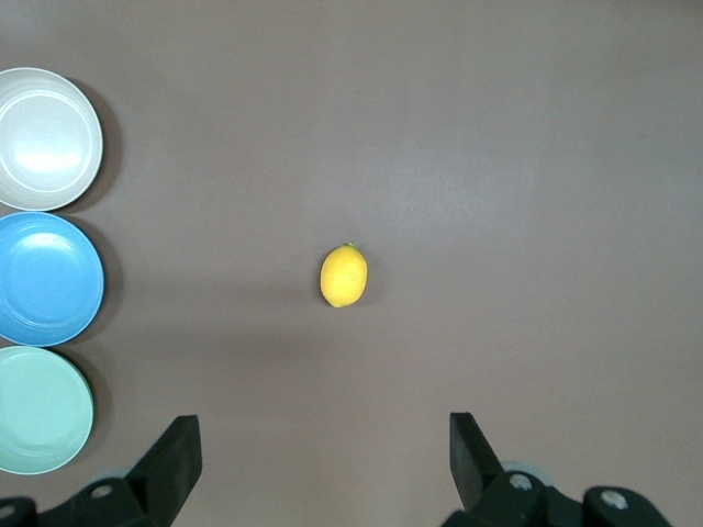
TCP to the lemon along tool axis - 0.413 metres
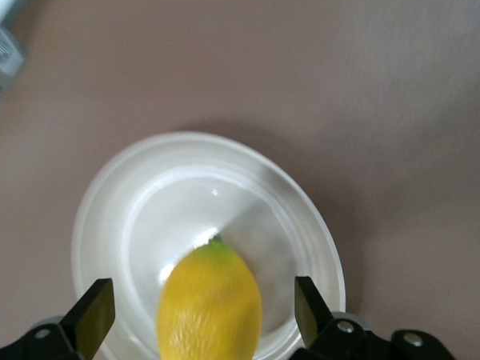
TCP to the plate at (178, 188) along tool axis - 0.052 metres
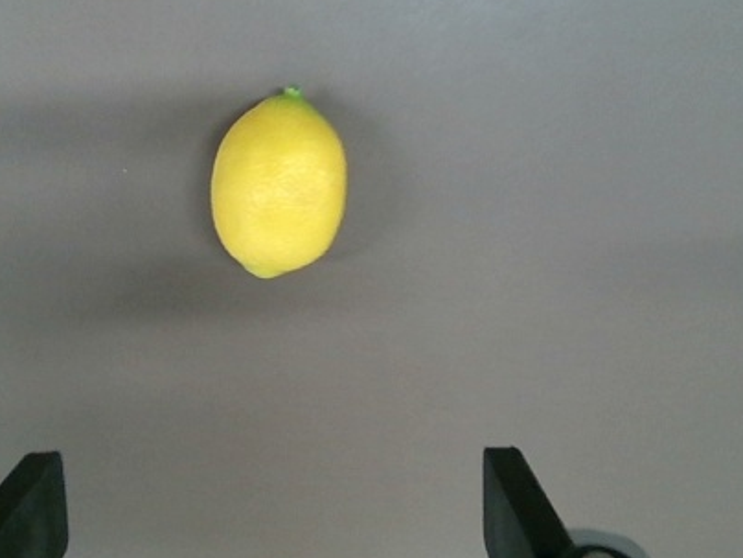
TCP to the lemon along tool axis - 0.178 metres
